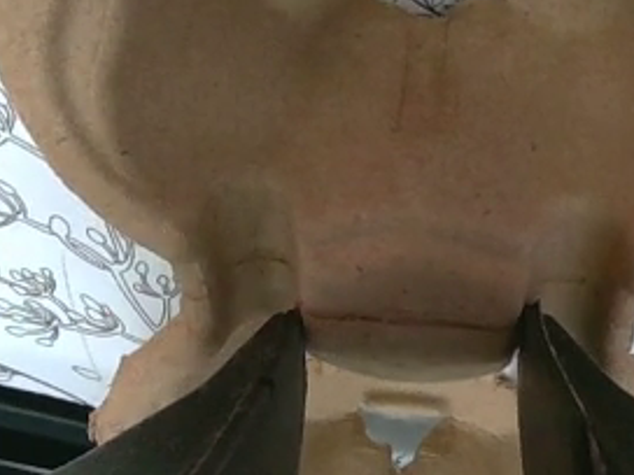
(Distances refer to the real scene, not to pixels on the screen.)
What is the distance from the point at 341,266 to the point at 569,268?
0.110ft

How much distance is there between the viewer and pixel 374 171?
0.132m

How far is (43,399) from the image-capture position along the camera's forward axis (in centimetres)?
23.9

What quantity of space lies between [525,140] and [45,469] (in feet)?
0.573

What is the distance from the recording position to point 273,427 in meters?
0.108

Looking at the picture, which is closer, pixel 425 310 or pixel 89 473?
pixel 89 473

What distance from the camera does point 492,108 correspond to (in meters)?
0.134

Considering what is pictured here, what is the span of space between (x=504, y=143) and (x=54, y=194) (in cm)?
9.8

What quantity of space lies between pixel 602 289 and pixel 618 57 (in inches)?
1.37

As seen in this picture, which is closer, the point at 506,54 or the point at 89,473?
the point at 89,473

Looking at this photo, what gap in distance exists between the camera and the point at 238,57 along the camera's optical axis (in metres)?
0.132

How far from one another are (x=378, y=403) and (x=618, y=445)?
0.252ft

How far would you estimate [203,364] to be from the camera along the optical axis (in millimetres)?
141

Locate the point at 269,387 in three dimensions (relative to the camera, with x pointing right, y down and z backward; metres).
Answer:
(-0.005, 0.018, -0.111)

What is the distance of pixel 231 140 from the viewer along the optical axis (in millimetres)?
132

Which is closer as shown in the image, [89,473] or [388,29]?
[89,473]

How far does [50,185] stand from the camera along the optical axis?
0.187 metres

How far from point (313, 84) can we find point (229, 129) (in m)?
0.016

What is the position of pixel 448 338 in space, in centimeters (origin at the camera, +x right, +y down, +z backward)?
(2.0, 1.5, -13.9)

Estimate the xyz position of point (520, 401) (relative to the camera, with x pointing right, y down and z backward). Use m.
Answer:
(0.030, 0.024, -0.134)

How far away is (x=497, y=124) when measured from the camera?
0.133m
